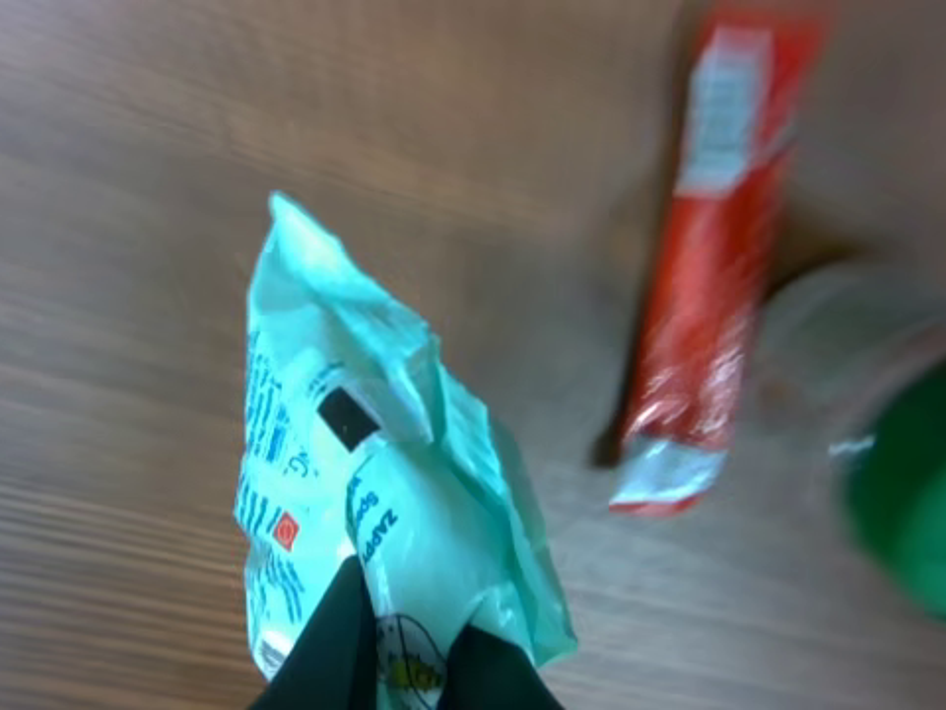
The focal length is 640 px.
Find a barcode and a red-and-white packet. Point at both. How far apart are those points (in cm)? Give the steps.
Barcode: pixel (728, 79), depth: about 17.6 cm
Red-and-white packet: pixel (759, 46), depth: about 17.3 cm
Offset across the image: about 1.1 cm
Depth offset = 17.6 - 17.3 = 0.3 cm
Total distance = sqrt(offset across the image^2 + depth offset^2) = sqrt(1.1^2 + 0.3^2) = 1.1 cm
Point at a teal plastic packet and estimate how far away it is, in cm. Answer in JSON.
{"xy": [383, 470], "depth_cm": 8.4}
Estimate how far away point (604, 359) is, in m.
0.213
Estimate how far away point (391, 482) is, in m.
0.083
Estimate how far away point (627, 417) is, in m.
0.223
